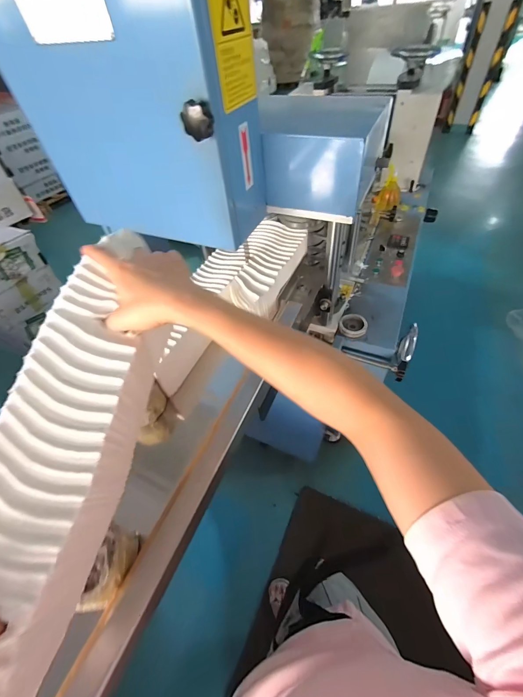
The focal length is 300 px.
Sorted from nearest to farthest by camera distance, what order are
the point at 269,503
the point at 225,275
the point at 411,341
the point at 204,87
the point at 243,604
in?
the point at 204,87, the point at 225,275, the point at 411,341, the point at 243,604, the point at 269,503

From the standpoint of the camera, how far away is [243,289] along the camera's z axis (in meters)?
0.621

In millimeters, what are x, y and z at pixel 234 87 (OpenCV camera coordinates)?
(-39, -384, 421)

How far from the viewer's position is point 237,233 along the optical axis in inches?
21.61

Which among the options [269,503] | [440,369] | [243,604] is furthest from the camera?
[440,369]

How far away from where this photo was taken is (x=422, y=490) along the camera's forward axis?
0.212 metres

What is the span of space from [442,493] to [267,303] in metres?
0.486

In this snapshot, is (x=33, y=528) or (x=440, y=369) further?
(x=440, y=369)

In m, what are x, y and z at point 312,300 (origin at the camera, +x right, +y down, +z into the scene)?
(0.123, -0.117, 0.709)

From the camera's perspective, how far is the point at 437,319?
4.886ft

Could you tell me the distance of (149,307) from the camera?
26.9cm

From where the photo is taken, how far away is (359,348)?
821 millimetres

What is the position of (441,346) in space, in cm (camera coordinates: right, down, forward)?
(90.4, -1.2, 146.5)

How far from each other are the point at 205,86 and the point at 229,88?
0.053 metres

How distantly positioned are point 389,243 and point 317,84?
78.8cm

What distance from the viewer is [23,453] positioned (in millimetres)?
239

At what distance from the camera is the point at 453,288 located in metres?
1.460

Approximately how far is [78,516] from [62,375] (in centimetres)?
11.4

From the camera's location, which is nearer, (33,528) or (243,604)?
(33,528)

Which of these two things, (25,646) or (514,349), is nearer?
(25,646)

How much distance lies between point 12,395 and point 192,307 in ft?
0.539

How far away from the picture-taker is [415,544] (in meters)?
0.196

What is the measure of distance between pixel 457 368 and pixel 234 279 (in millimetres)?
1298
